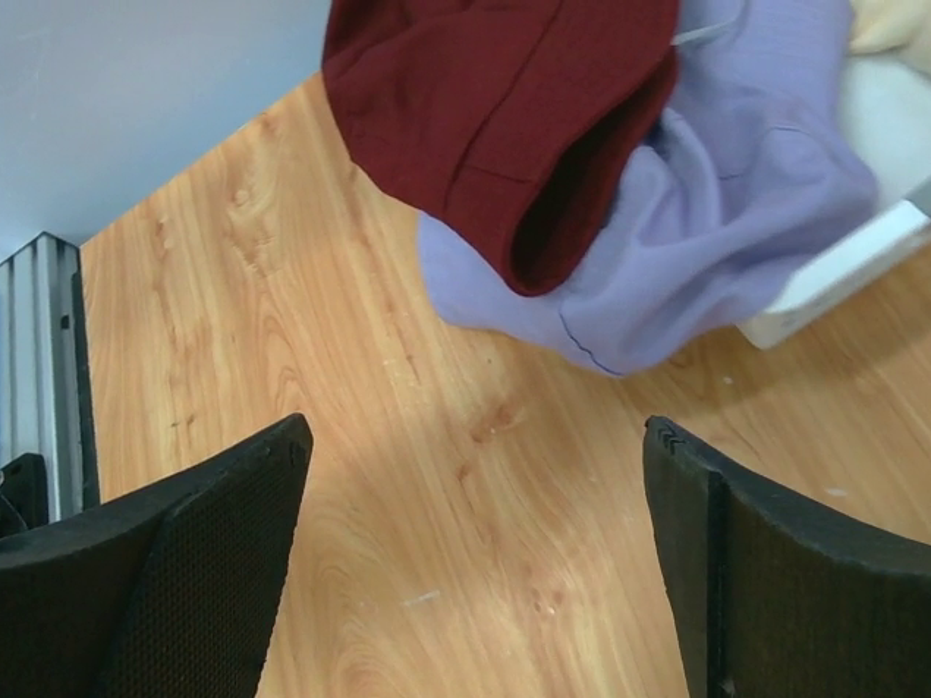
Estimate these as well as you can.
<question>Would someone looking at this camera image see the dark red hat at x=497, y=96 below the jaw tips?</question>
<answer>no</answer>
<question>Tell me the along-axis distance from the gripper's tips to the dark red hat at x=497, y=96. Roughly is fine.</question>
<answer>~16 centimeters</answer>
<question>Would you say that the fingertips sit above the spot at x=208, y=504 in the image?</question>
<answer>yes</answer>
